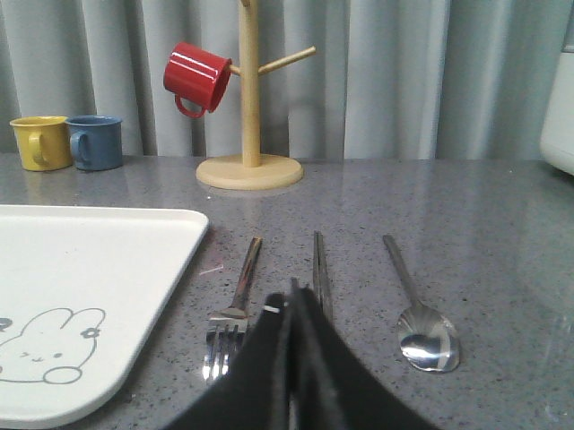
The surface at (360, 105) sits 674 mm from the camera.
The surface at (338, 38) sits 655 mm from the camera.
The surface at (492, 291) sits 331 mm from the camera.
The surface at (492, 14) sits 634 mm from the camera.
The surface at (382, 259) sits 379 mm from the camera.
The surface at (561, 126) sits 565 mm from the camera.
